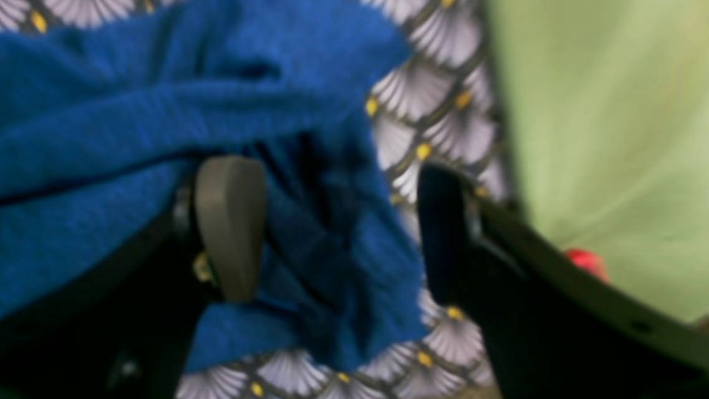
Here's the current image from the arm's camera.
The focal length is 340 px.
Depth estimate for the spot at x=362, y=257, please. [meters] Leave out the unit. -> 0.13
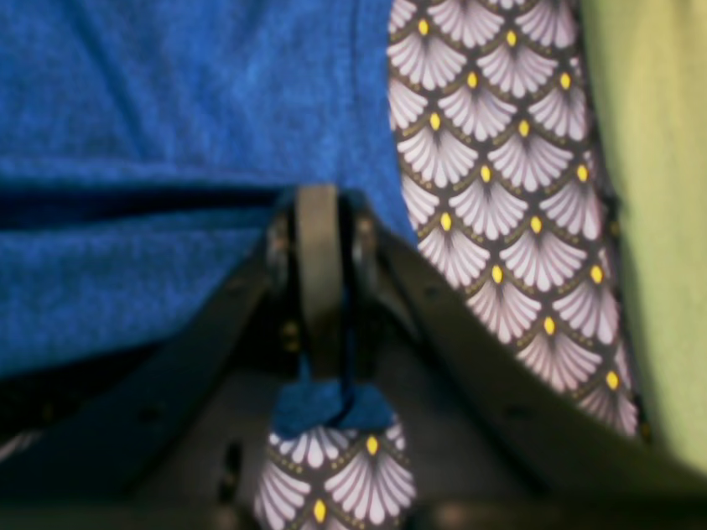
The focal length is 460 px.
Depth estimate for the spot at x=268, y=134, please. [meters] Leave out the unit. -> 0.16
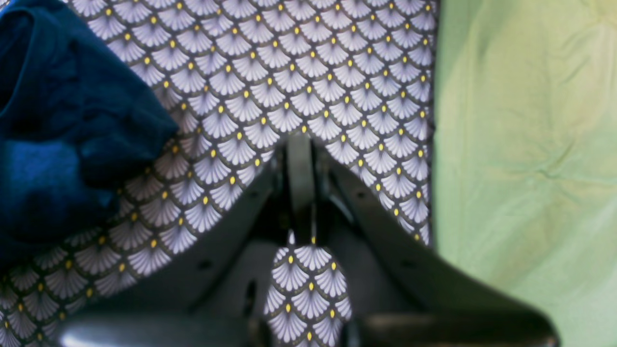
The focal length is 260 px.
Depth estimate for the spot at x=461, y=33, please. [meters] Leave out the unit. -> 0.28
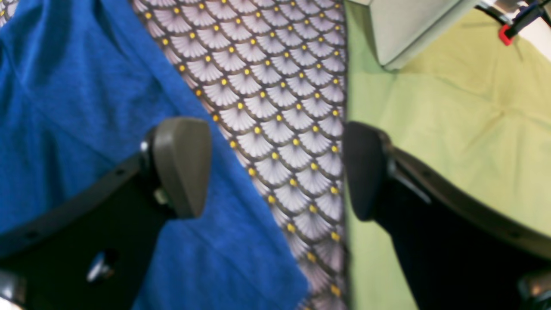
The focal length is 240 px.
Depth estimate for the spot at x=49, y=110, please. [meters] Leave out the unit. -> 0.17
